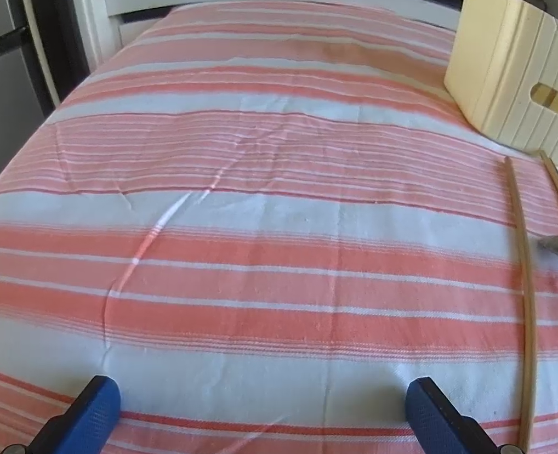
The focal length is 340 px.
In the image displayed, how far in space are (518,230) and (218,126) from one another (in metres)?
0.193

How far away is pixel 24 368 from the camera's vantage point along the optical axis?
98 millimetres

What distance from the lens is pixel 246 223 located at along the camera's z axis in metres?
0.152

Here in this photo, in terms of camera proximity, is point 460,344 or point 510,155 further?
point 510,155

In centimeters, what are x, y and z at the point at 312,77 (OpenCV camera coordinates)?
(2.9, -12.7, 26.6)

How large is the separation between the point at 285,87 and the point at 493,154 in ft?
0.542

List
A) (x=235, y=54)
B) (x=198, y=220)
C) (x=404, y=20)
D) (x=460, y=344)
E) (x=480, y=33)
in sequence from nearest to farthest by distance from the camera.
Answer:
(x=460, y=344) → (x=198, y=220) → (x=480, y=33) → (x=235, y=54) → (x=404, y=20)

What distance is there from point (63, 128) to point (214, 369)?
8.83 inches

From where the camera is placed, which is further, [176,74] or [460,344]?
[176,74]

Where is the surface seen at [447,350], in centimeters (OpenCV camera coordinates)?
(6.7, 4.5, 11.4)

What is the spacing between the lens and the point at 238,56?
11.79 inches

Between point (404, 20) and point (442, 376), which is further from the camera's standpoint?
point (404, 20)

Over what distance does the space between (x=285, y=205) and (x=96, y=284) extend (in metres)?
0.093

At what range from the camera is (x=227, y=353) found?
111 mm

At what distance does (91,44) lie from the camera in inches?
21.05

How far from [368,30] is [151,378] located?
19.68 inches

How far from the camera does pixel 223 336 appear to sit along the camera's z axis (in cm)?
11.5

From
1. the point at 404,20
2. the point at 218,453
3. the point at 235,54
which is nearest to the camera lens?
the point at 218,453

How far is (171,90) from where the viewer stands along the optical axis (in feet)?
0.810

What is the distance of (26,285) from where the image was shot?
0.124 metres

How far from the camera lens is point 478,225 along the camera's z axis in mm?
162

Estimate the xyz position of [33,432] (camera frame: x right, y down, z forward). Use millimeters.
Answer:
(-89, 70, 81)
